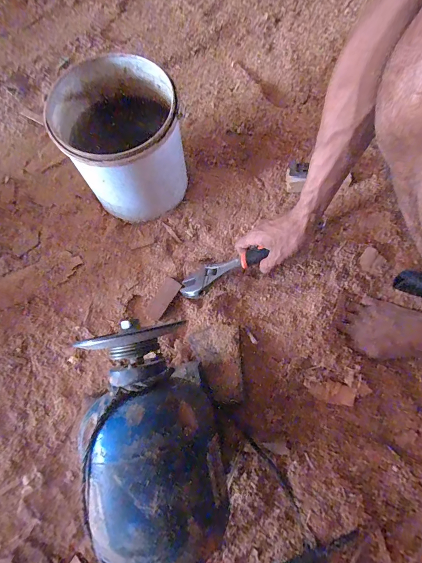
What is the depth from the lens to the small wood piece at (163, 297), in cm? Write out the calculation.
Opposite edges: (175, 280), (148, 320)
Physical span parallel to the image plane ≈ 7.9 cm
Span in the image = √((175 - 148)² + (320 - 280)²) = 48 px
Focal length ≈ 320 px
Distance from the camera = focal length × physical span / span in the image = 320 × 7.9 / 48 = 52.7 cm
